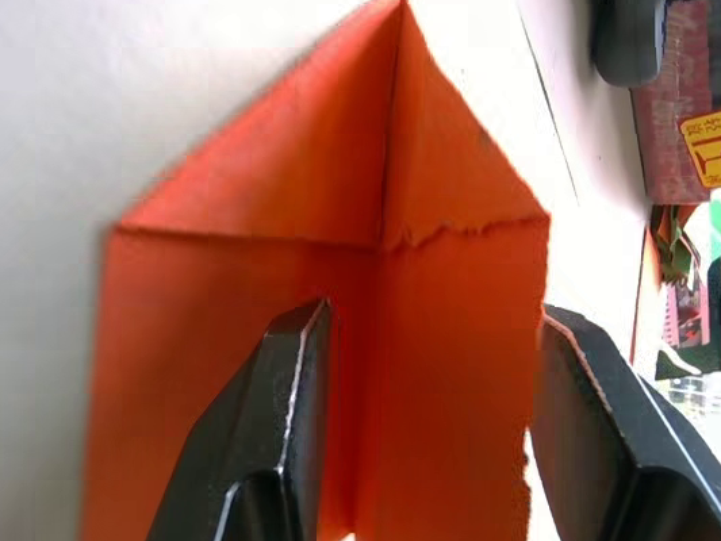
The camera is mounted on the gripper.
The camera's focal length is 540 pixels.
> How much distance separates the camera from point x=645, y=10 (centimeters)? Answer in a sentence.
The camera is separated from point x=645, y=10 by 26.0 cm.
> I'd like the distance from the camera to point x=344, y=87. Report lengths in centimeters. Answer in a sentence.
In camera coordinates, point x=344, y=87 has a depth of 10.6 cm.
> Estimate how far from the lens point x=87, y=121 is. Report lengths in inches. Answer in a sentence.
Point x=87, y=121 sits 3.0 in from the camera.
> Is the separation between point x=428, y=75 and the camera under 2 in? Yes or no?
No.
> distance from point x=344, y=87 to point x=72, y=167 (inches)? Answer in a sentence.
A straight line from point x=344, y=87 to point x=72, y=167 would be 2.1 in long.
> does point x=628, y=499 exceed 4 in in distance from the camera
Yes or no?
No.
